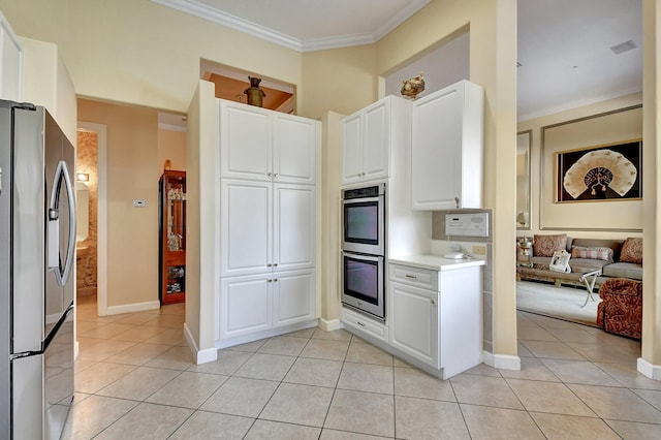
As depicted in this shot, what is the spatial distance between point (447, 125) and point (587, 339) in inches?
102

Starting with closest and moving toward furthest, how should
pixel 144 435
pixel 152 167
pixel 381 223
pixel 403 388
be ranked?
1. pixel 144 435
2. pixel 403 388
3. pixel 381 223
4. pixel 152 167

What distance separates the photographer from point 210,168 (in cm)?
264

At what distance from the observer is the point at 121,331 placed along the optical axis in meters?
3.26

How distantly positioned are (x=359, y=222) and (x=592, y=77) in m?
4.64

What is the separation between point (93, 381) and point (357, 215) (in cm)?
250

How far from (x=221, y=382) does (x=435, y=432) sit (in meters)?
1.49

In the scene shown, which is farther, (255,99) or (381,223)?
(255,99)

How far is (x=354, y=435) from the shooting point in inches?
66.9

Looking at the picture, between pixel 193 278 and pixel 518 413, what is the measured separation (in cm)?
269

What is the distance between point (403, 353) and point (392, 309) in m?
0.36

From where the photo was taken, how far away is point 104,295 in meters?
3.77

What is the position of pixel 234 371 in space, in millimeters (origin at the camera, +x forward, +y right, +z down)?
(2422, -755, 1195)

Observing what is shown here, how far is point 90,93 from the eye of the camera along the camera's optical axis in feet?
8.85

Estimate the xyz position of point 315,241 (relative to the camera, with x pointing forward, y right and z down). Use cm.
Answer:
(334, -16, 23)

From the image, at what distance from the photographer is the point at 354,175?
311 cm

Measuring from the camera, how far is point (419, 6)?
3117 mm

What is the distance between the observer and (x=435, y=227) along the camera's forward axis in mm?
2988

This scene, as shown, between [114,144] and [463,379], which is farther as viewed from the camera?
[114,144]

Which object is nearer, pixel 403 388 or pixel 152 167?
pixel 403 388

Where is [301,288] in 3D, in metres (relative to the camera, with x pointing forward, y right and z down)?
(3.25, -0.31, 0.73)

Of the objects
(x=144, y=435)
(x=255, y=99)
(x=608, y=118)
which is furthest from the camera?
(x=608, y=118)

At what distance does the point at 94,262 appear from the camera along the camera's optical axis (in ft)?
16.1
